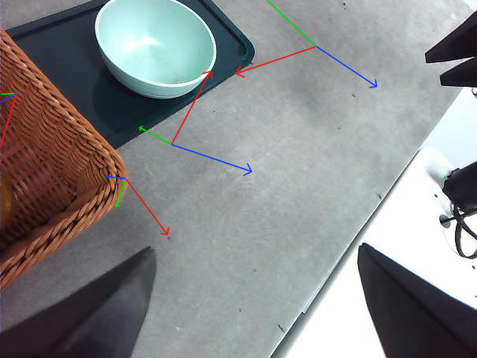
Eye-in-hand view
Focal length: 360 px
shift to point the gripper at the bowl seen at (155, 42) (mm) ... 122 left, 62 up
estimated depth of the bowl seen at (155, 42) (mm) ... 423
